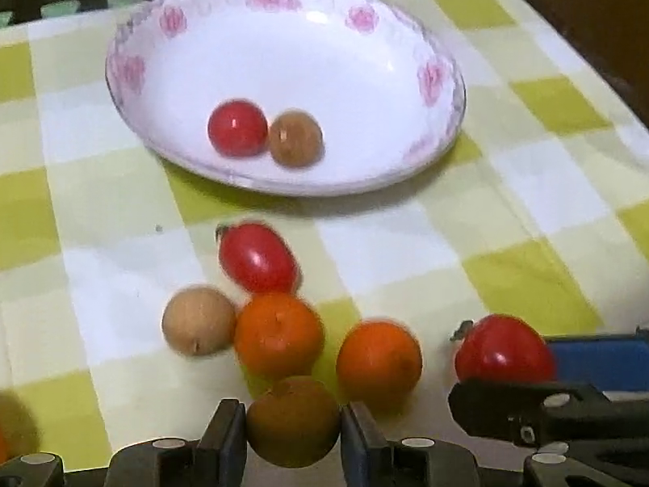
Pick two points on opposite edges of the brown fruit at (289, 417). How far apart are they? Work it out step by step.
Real span ≈ 2.1 cm
Edges: (269, 388), (319, 460)
Span in pixels = sqrt((319 - 269)^2 + (460 - 388)^2) = 88 px
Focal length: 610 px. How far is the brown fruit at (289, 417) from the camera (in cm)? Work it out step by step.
Distance from the camera = focal length * real span / span in pixels = 610 * 2.1 / 88 = 14.6 cm
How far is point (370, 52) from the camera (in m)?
0.337
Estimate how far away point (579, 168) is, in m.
0.323
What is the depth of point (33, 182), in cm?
26.8
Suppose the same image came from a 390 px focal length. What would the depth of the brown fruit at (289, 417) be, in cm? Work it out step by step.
Distance from the camera = focal length * real span / span in pixels = 390 * 2.1 / 88 = 9.3 cm
